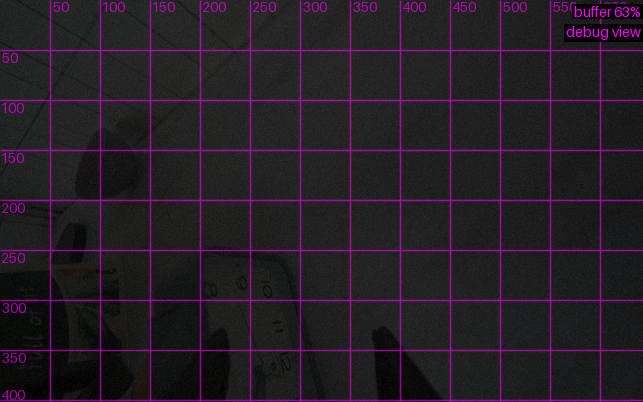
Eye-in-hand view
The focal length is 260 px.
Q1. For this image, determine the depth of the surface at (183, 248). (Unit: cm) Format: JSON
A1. {"estimate_cm": 32.1}

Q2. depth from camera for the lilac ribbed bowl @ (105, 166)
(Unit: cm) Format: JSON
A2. {"estimate_cm": 38.0}

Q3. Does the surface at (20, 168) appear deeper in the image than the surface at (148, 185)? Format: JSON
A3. {"estimate": true}

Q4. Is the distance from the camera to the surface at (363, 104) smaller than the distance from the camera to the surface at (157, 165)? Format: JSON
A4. {"estimate": true}

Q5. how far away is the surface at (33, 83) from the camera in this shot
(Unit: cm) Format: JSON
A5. {"estimate_cm": 36.0}

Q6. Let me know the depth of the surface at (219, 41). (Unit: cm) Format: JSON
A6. {"estimate_cm": 36.3}

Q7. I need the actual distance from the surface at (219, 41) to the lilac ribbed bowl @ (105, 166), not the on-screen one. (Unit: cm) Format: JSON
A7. {"estimate_cm": 25.0}

